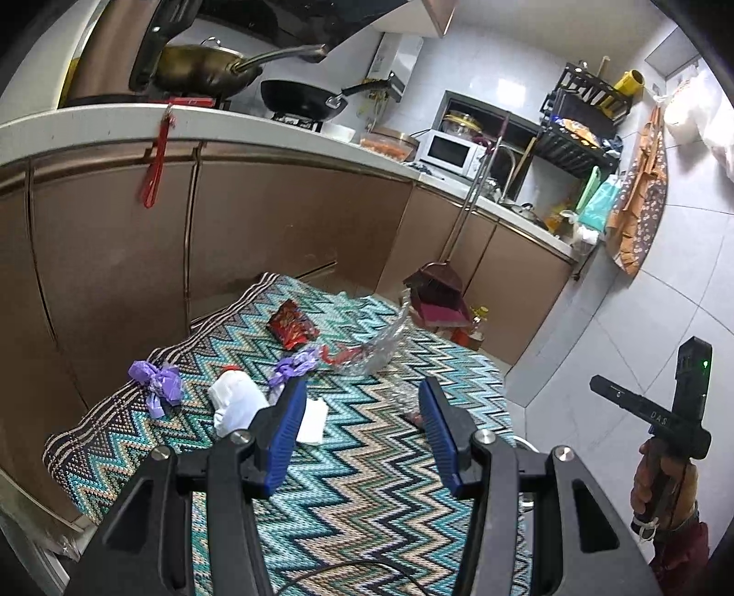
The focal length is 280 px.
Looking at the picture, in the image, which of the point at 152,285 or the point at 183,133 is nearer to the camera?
the point at 183,133

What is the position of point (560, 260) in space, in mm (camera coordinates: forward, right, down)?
(1112, 958, -233)

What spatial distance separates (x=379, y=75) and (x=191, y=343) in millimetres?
1718

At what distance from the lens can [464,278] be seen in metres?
1.361

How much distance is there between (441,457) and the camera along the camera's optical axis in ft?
0.272

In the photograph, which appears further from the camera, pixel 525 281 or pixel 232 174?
pixel 525 281

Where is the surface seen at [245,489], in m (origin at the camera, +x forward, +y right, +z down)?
(0.064, -0.034, 0.052)

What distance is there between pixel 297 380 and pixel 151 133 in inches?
14.12

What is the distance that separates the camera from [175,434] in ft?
0.837

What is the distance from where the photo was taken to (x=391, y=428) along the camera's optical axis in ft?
1.243

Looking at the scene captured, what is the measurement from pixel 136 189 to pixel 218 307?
31.9cm

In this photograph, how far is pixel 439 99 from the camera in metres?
1.508

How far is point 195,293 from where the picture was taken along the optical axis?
1.493 ft

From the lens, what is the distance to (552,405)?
99.3 centimetres

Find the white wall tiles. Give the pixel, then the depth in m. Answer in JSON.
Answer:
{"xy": [509, 87], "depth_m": 1.278}

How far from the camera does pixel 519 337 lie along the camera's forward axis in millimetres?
1340

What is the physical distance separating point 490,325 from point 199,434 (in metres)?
1.420

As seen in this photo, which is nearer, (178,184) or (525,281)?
(178,184)
